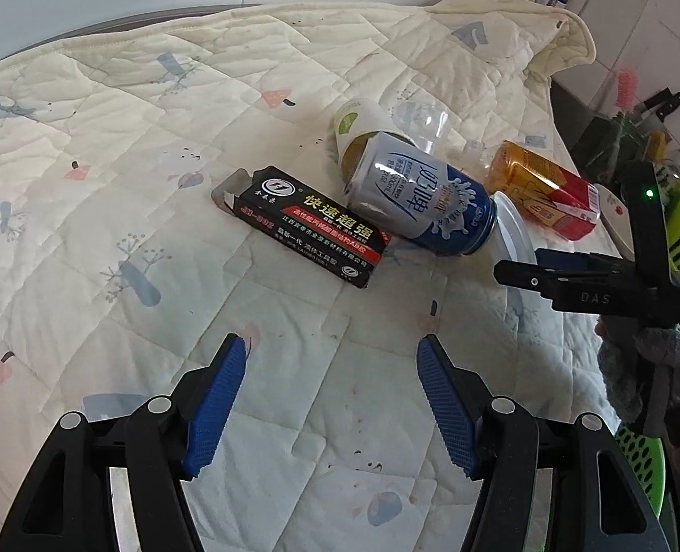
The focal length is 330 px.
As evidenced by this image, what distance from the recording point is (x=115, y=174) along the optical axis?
0.219m

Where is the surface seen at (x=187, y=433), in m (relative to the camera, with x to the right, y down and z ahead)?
(-0.038, 0.040, 0.069)

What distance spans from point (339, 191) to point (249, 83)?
0.150m

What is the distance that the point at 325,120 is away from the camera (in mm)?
310

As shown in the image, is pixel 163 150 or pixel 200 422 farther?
pixel 163 150

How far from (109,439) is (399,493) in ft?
0.521

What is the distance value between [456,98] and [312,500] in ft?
1.331

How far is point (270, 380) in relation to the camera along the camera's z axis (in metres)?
0.178

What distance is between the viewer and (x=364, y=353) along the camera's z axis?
20.2cm

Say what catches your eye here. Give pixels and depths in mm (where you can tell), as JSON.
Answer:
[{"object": "black carton", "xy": [308, 227], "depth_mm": 217}, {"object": "green mesh basket", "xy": [643, 450]}, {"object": "white paper cup", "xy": [356, 123], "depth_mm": 242}, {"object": "white plate", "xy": [616, 206]}, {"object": "cream quilted cloth", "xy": [117, 137], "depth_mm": 230}]

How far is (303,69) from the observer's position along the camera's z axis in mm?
294

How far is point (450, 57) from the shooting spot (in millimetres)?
312

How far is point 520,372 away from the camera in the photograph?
0.224m

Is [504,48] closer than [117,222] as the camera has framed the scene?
No

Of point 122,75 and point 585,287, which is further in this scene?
point 122,75

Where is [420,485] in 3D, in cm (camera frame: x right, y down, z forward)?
(4.9, 12.6, 16.4)

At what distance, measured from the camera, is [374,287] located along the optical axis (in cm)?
23.0

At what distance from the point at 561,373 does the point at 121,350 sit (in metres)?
0.335
